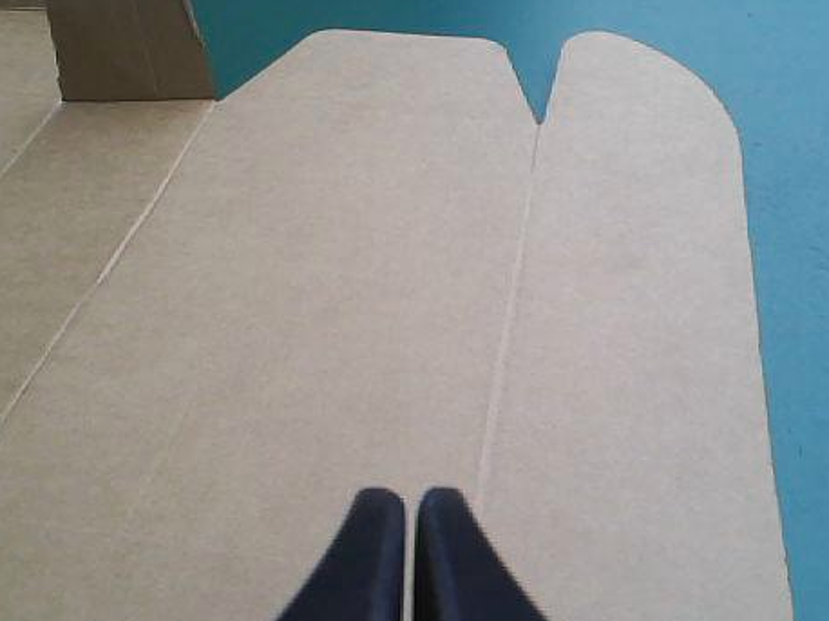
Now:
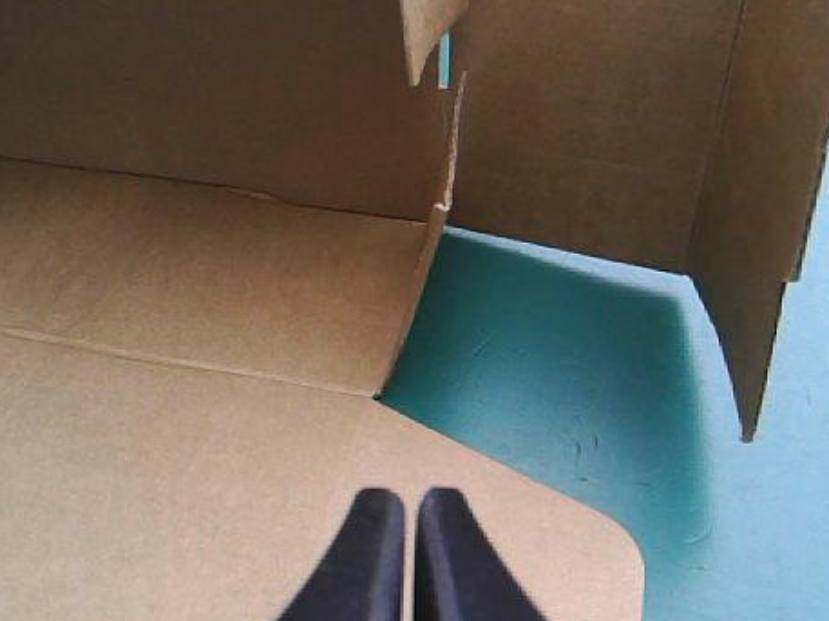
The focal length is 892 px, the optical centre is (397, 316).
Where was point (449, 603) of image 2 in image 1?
on the gripper
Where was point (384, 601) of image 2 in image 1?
on the gripper
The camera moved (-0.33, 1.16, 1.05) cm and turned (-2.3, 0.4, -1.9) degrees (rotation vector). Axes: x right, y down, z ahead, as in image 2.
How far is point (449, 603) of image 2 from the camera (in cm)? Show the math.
Same point in image 1: it moves with the camera, so can't triangulate
Estimated depth: about 8.9 cm
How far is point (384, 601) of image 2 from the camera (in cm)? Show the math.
Same point in image 1: it moves with the camera, so can't triangulate
Estimated depth: about 8.9 cm
